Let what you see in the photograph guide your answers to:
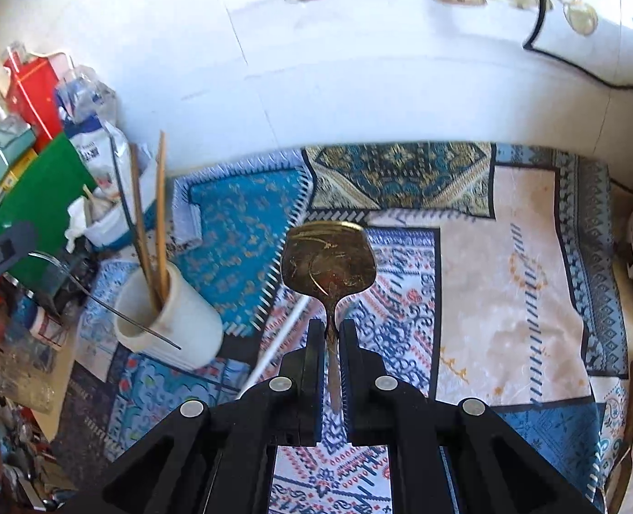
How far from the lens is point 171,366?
0.925ft

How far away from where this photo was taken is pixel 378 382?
0.08 metres

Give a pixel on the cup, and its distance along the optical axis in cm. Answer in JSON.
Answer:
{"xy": [170, 323], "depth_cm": 21.1}

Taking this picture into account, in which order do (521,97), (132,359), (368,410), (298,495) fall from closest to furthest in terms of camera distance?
(368,410), (298,495), (521,97), (132,359)

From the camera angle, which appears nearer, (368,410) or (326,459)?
(368,410)

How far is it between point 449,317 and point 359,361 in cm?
18.7

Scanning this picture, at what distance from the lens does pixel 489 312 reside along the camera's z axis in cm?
22.9

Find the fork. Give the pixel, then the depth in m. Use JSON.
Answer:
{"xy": [120, 314], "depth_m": 0.228}

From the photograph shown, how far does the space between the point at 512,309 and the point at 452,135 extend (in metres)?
0.21

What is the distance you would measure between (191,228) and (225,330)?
0.564 ft

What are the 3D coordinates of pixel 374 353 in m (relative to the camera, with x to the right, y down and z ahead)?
(0.020, 0.034, 0.095)

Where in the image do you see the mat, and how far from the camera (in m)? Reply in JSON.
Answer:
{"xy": [508, 277], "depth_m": 0.240}

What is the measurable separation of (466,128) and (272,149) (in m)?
0.26

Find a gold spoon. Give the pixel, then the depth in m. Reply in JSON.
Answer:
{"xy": [328, 261], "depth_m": 0.122}

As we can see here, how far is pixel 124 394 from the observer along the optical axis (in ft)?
0.88

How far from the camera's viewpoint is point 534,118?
220 millimetres

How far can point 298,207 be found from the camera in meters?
0.38

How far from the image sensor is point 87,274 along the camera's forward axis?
1.142 feet

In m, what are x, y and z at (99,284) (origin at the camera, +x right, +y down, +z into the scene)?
(-0.343, 0.042, 0.346)

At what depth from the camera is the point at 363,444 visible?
0.215 feet

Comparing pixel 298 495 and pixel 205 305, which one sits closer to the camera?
pixel 298 495
